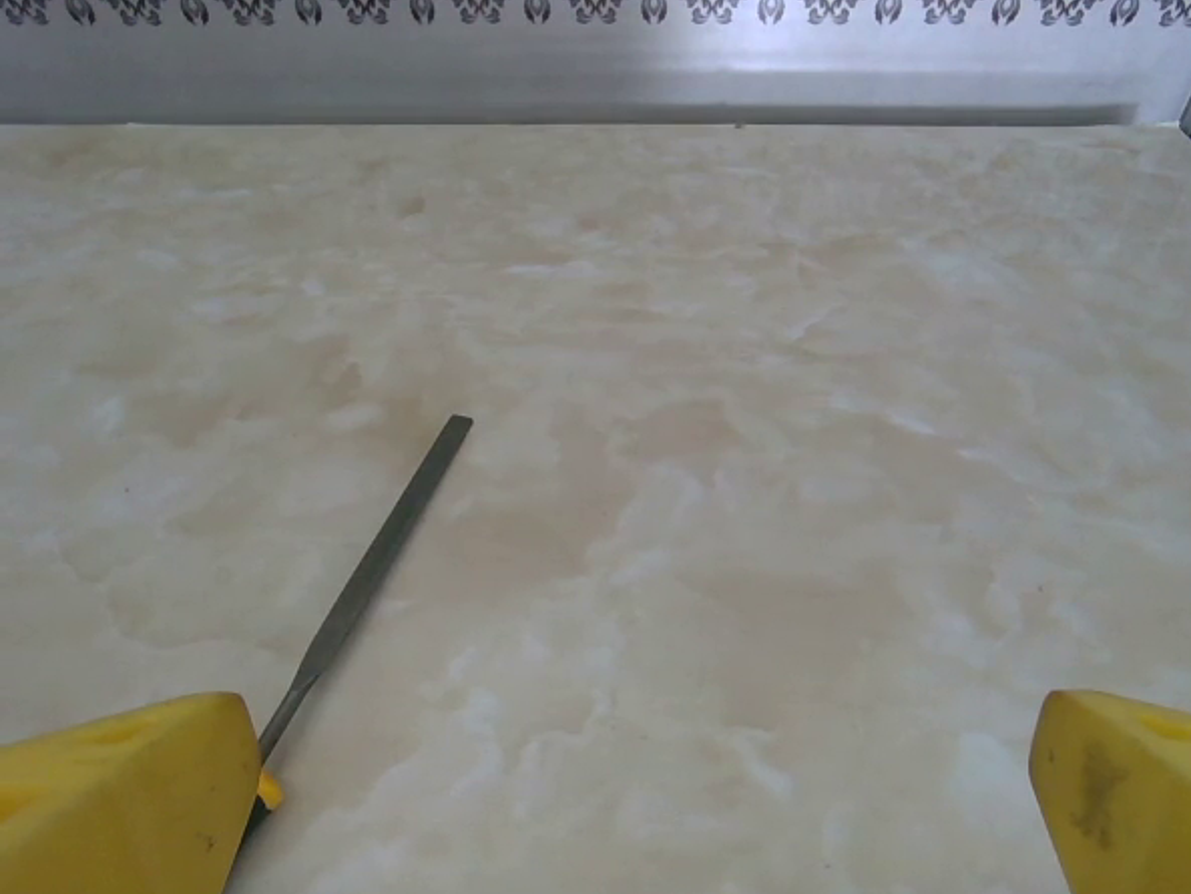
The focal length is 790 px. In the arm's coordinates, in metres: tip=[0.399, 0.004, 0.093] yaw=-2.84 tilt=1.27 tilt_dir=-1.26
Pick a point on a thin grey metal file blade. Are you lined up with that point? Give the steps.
Thin grey metal file blade: pixel (384, 549)
Spot straight below the gripper: below the picture
Offset right in the picture ≈ -0.071 m
Offset up in the picture ≈ 0.089 m
Picture right, in the arm's axes = (cos(yaw), sin(yaw)) = (cos(-2.84), sin(-2.84)) = (-0.955, -0.297)
Picture up, in the arm's axes = (-sin(yaw), cos(yaw)) = (0.297, -0.955)
Move = offset right × picture right + offset up × picture up = -0.071 × (-0.955, -0.297) + 0.089 × (0.297, -0.955) = (0.094, -0.064) m
Goal = tip + move = (0.399, 0.004) + (0.094, -0.064) = (0.493, -0.060) m
Length of the move = √(0.094² + (-0.064)²) = 0.114 m
Lined up (within 0.02 m)? 0.114 ≥ 0.02, so no
